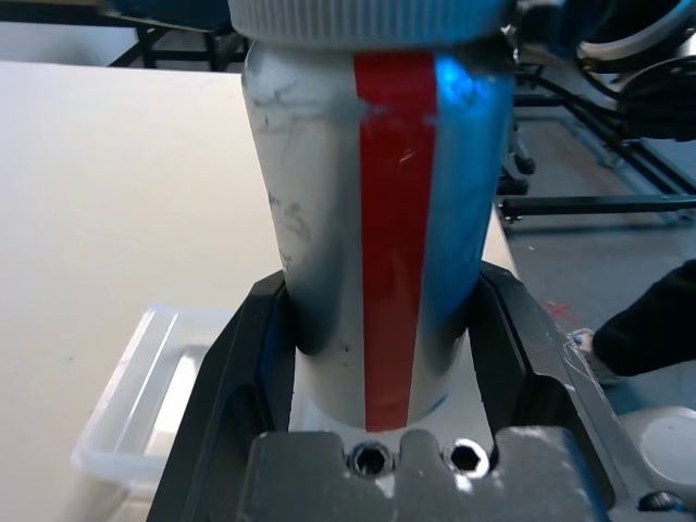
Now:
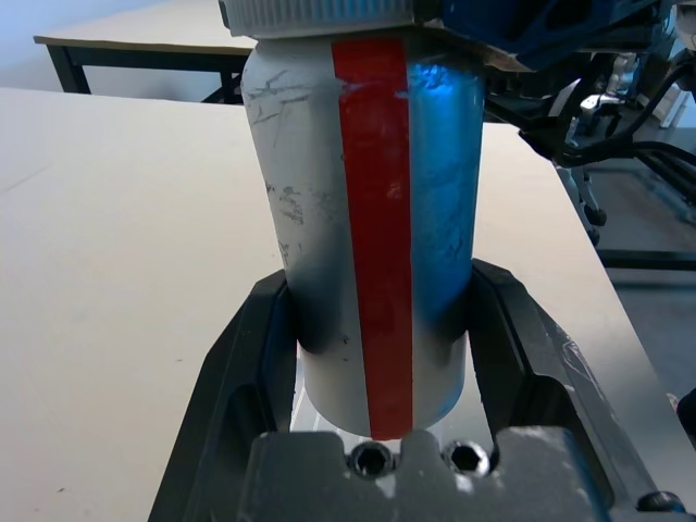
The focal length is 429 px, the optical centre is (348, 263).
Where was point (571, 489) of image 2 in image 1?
on the gripper
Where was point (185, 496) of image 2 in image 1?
on the gripper
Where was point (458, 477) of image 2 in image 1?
on the gripper
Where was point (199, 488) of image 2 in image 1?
on the gripper
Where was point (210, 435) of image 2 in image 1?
on the gripper
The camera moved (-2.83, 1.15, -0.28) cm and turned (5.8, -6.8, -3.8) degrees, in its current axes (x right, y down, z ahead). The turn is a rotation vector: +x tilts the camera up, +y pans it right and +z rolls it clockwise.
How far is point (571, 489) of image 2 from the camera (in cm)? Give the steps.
Same point in image 1: it moves with the camera, so can't triangulate
Estimated depth ≈ 5.5 cm
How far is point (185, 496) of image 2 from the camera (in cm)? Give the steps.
Same point in image 1: it moves with the camera, so can't triangulate
Estimated depth ≈ 6.1 cm
